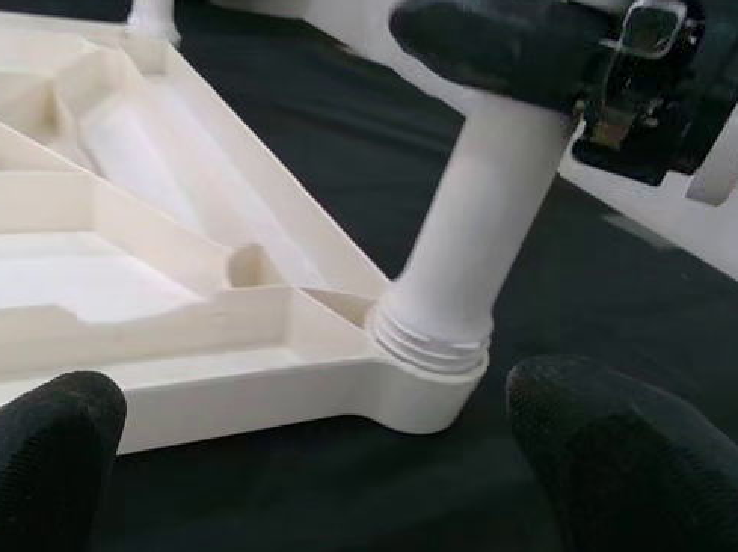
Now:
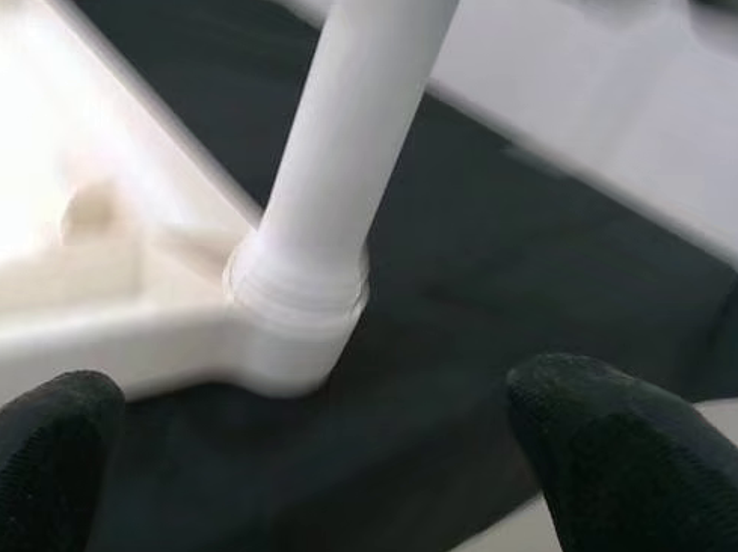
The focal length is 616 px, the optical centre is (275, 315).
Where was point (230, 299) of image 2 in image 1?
[370, 348]
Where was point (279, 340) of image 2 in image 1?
[412, 386]
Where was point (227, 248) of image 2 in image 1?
[365, 307]
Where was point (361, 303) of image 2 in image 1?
[486, 361]
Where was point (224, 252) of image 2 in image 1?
[362, 311]
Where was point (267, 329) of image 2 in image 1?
[402, 377]
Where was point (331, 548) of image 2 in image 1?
out of view
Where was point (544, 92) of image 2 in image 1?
hidden
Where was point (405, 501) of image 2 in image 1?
[515, 541]
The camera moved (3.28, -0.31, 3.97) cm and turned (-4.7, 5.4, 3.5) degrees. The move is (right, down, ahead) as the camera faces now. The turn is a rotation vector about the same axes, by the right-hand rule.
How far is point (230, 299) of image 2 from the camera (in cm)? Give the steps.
In image 1: (370, 348)
Lens distortion: small
Corrected for the turn = (370, 348) rotated by (4.7, -5.4, -3.5) degrees = (311, 293)
Parallax in x = 311 - 230 = 81 px
Pixels from centre = 311 - 275 = 36 px
Depth = (focal length * move right - pixels from centre * move ahead) / parallax = (616 * 3.28 - 36 * 3.97) / 81 = (2020.48 - 142.92) / 81 = 1877.56 / 81 = 23.2 cm
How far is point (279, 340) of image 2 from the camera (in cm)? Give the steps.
In image 1: (412, 386)
Lens distortion: small
Corrected for the turn = (412, 386) rotated by (4.7, -5.4, -3.5) degrees = (354, 328)
Parallax in x = 354 - 279 = 75 px
Pixels from centre = 354 - 275 = 79 px
Depth = (focal length * move right - pixels from centre * move ahead) / parallax = (616 * 3.28 - 79 * 3.97) / 75 = (2020.48 - 313.63) / 75 = 1706.85 / 75 = 22.8 cm
